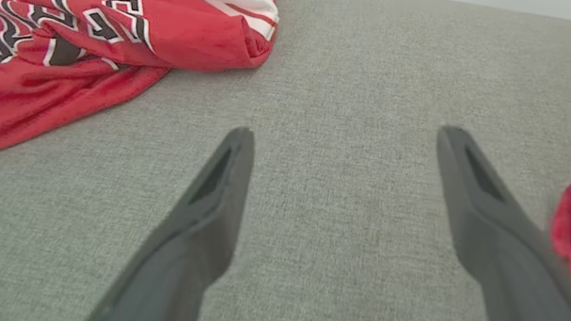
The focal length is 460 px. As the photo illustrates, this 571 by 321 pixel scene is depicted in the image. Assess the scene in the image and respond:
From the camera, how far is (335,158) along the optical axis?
0.822 ft

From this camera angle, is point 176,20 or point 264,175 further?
point 176,20

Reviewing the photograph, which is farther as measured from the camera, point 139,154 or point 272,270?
point 139,154

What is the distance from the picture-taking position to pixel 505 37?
1.202ft

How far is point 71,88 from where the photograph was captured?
272mm

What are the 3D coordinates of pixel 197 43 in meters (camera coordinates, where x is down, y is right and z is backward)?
(-0.070, -0.052, -0.277)

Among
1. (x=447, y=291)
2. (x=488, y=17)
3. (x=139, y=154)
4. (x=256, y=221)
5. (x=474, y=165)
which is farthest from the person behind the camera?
(x=488, y=17)

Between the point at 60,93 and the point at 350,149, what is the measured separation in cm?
16.6

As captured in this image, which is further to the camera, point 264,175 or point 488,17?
point 488,17

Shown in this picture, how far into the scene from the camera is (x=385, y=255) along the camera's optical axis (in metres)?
0.21

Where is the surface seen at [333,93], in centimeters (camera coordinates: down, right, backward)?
(-4.3, 3.2, -29.1)

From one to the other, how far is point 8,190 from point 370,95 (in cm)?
20.5

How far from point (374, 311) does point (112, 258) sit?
11.7 centimetres

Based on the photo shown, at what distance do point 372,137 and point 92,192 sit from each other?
0.15m

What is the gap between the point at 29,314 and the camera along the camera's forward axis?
0.652 ft

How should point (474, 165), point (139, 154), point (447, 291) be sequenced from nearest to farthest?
point (474, 165) < point (447, 291) < point (139, 154)

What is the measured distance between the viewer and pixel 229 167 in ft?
0.33

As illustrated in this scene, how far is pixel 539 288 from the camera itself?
0.07m

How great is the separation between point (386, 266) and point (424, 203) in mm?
42

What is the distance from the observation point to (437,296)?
0.20 meters

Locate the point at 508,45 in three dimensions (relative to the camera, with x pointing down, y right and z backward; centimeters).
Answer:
(-9.4, 18.4, -35.1)

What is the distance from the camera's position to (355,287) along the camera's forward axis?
0.20 metres

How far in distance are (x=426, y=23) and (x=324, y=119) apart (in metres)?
0.18
